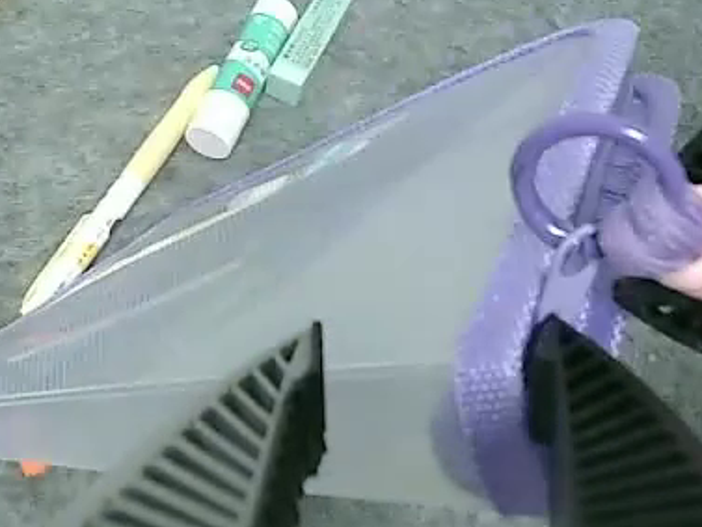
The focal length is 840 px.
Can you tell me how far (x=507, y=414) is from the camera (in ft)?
0.432

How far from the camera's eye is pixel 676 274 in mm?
132

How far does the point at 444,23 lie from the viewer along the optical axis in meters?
0.403

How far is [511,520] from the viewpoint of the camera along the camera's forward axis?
0.304 m

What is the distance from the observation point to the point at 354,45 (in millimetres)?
388

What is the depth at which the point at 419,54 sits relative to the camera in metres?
0.392

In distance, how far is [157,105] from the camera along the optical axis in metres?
0.357

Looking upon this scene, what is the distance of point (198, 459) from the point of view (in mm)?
102

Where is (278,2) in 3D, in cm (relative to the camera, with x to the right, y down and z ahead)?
(-3.2, -11.6, 36.9)

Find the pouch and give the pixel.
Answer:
(341,250)

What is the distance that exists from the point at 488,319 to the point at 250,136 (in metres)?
0.238

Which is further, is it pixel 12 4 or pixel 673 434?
pixel 12 4

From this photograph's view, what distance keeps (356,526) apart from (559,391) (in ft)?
0.658

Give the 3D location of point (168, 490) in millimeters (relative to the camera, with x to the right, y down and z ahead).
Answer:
(-20, 25, 96)

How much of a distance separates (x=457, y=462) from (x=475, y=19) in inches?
12.05

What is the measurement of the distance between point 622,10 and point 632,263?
0.334m

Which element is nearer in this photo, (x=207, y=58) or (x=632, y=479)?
(x=632, y=479)

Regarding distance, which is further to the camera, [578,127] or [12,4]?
[12,4]
